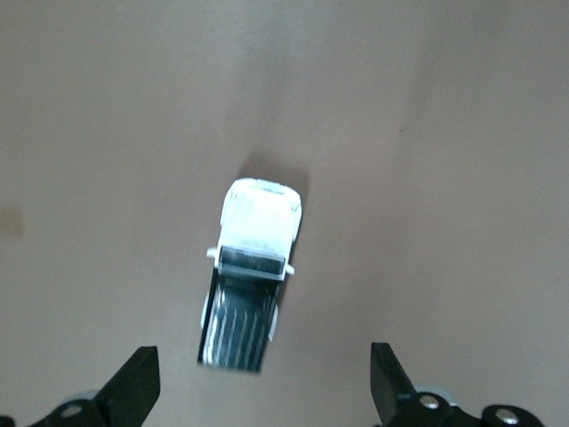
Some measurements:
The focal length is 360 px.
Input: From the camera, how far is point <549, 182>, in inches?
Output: Around 10.0 in.
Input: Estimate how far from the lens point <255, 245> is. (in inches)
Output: Around 9.0 in.
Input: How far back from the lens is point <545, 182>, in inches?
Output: Around 10.0 in.
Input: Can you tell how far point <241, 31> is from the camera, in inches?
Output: Around 9.0 in.
